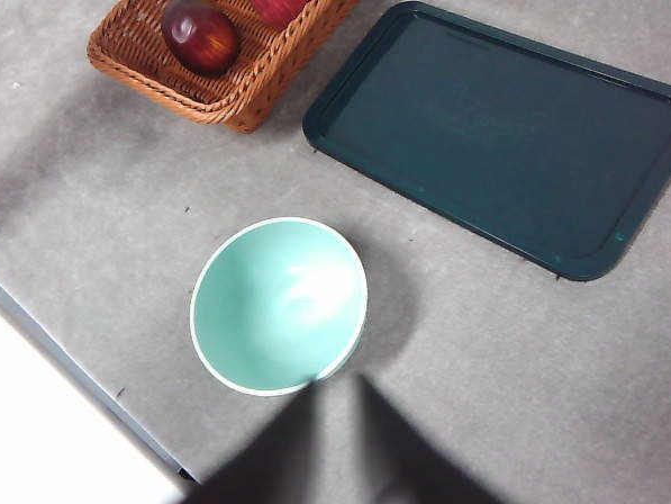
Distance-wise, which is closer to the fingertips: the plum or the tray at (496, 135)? the tray
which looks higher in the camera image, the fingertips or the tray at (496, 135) the tray at (496, 135)
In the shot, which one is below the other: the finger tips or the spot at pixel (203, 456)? the spot at pixel (203, 456)
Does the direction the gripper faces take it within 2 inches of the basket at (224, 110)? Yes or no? no
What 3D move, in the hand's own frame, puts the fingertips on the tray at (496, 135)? right 4.8 inches, then up 1.0 inches, then forward 11.6 inches
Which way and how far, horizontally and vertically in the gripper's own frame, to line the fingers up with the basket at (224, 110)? left 3.4 inches, then up 1.7 inches
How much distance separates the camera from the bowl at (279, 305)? approx. 15.0 inches
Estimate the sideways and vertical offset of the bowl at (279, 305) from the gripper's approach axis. left 1.7 inches, then down 3.6 inches
